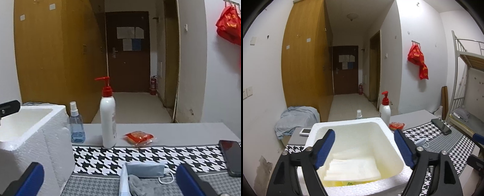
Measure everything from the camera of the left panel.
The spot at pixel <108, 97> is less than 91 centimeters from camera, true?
yes
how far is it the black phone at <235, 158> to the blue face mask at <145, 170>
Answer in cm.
27.2 centimeters
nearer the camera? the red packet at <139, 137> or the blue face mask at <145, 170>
the blue face mask
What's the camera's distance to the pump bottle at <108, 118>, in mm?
418 millimeters
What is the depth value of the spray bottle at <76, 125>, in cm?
46.8 centimeters
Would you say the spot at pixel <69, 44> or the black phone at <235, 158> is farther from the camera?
the spot at pixel <69, 44>
